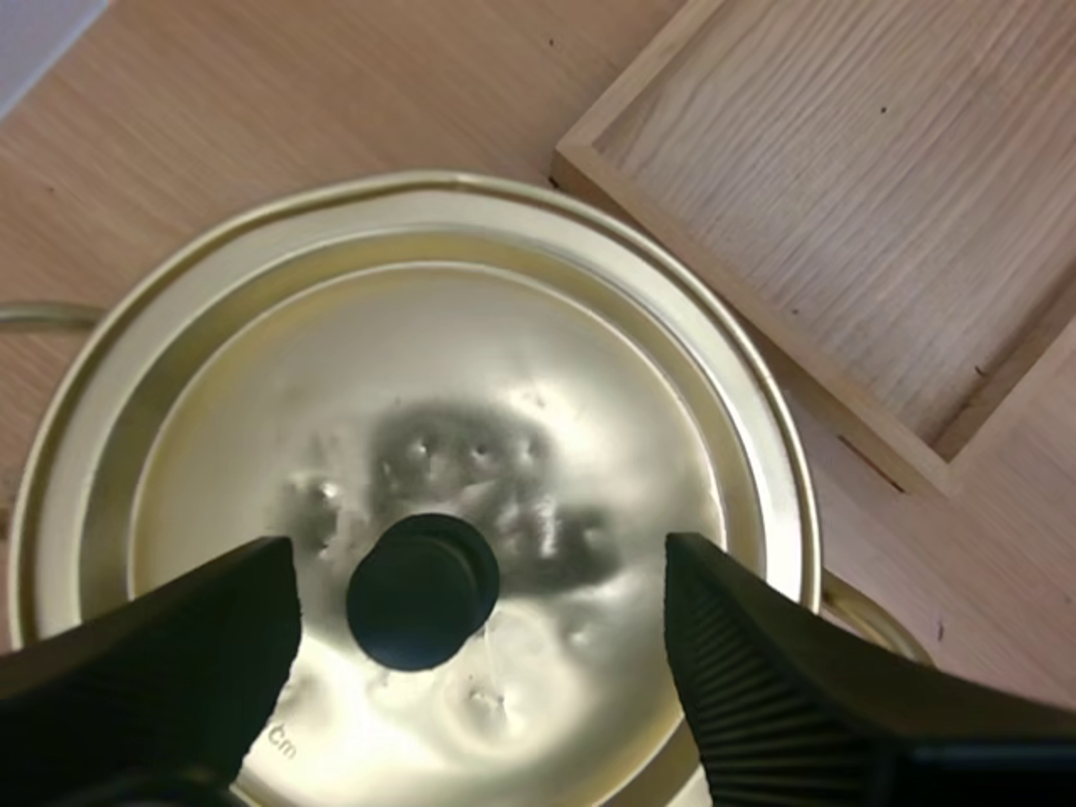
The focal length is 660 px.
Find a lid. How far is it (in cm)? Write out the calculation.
Position in the image: (372, 353)
Edges: (22, 490), (809, 490)
Span in pixels = 809 - 22 = 787 px
Real span ≈ 16.7 cm
Distance from the camera = focal length × real span / span in pixels = 660 × 16.7 / 787 = 14.0 cm
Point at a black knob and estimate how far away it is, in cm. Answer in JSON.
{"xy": [424, 589], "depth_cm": 11.4}
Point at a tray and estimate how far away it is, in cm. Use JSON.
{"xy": [858, 167], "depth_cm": 21.4}
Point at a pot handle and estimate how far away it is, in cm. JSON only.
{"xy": [843, 597], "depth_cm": 14.6}
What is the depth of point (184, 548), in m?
0.141
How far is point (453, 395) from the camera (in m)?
0.142
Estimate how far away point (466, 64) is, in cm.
21.9
